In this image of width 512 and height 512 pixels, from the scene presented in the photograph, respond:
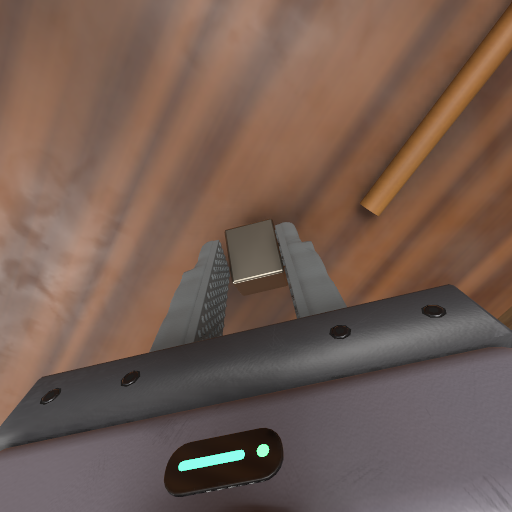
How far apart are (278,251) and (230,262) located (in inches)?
1.24

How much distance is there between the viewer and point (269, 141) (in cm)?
19.7

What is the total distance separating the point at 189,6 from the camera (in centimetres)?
16.7

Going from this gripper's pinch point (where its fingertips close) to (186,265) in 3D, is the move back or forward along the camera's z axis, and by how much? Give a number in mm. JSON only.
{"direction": "forward", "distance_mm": 49}

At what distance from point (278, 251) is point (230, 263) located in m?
0.032

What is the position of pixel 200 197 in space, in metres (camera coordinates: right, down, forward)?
(-0.039, -0.042, 0.212)

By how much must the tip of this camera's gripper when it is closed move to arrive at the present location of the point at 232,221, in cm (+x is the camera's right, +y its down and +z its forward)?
(-1.5, -2.1, 3.4)

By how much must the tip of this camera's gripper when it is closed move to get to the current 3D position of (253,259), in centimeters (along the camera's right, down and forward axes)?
(0.1, 0.6, 0.3)

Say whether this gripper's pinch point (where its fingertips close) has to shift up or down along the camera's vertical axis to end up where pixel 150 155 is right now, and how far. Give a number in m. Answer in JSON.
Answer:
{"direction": "up", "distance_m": 0.063}

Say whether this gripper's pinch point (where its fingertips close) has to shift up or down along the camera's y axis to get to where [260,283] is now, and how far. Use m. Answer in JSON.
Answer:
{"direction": "down", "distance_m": 0.022}

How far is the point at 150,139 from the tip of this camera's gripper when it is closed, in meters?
0.099

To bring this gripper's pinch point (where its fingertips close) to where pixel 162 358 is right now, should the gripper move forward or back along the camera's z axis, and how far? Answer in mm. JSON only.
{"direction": "back", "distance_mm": 111}

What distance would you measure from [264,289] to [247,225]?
4.5cm

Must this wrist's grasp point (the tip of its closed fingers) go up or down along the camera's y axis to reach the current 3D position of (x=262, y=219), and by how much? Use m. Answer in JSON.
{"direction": "up", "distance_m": 0.023}

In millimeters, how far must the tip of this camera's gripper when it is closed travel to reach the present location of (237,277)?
19

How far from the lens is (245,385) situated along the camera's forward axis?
0.198 feet

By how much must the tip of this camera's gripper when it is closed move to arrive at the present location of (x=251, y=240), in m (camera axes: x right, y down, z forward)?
(0.000, -0.006, 0.009)

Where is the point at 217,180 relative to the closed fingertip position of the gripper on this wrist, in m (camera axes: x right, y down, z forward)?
(-0.024, -0.048, 0.022)

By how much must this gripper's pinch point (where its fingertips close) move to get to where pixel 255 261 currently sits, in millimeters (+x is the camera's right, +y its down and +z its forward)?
(2, 7, 2)

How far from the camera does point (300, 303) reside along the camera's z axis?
100 mm
